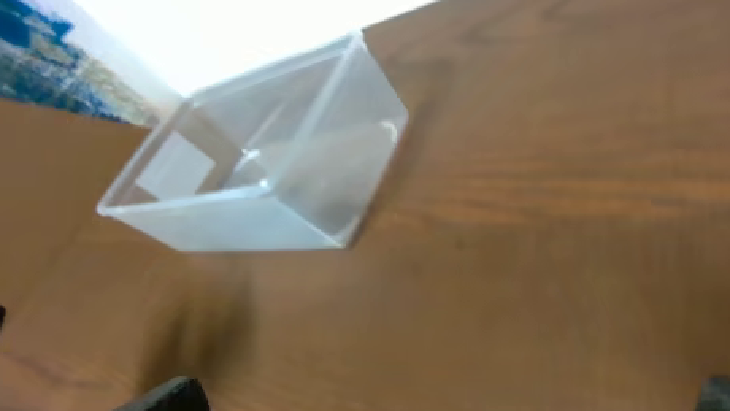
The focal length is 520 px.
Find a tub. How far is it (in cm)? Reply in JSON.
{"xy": [242, 216], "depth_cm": 42.6}
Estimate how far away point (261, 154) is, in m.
0.63
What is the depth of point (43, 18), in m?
0.81
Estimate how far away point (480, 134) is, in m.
0.43
